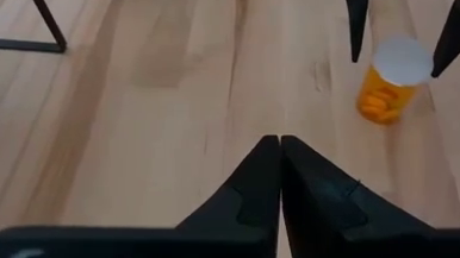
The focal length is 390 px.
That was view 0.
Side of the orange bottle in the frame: right.
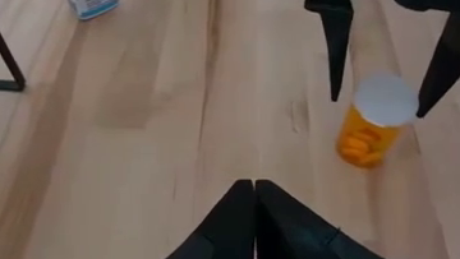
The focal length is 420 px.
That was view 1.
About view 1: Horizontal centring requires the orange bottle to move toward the left.
